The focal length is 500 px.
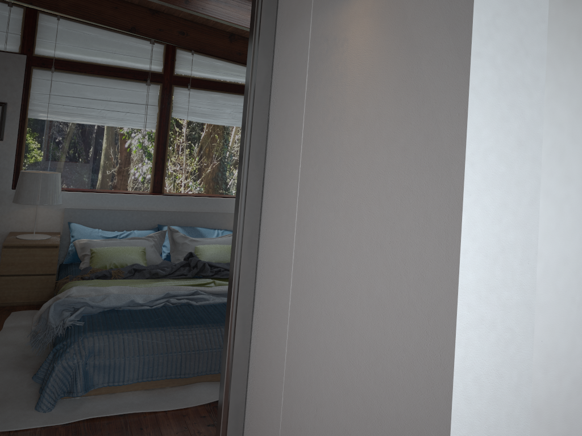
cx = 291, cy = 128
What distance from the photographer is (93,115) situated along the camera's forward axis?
16.6 feet

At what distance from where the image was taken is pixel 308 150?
118cm

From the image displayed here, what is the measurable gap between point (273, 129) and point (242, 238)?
1.05 ft

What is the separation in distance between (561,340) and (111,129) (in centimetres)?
457

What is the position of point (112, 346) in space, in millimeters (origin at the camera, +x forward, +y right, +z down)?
(2808, -1012, 1239)

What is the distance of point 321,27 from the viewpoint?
1.18 meters

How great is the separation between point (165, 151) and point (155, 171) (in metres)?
0.24

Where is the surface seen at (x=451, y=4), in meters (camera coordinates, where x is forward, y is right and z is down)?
(0.77, 0.25, -0.19)

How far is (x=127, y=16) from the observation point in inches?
209

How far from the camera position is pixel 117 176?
5.19 meters

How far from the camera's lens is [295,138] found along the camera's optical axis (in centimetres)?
125

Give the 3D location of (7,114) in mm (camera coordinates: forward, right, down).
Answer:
(4667, -2672, -129)

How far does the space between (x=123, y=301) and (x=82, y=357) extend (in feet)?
1.96

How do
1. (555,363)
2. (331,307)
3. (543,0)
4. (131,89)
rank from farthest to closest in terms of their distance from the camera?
(131,89) > (555,363) > (331,307) > (543,0)

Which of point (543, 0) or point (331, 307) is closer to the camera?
point (543, 0)

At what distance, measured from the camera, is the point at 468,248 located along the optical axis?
0.71 m

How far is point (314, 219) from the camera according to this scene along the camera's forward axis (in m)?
1.12

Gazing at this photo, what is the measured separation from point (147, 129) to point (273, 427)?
4.41 metres

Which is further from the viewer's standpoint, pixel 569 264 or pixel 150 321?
pixel 150 321

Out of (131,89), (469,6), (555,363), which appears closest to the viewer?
(469,6)

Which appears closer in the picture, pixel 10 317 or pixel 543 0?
pixel 543 0

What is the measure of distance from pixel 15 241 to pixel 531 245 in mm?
4448

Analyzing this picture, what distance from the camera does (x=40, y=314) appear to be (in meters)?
3.21
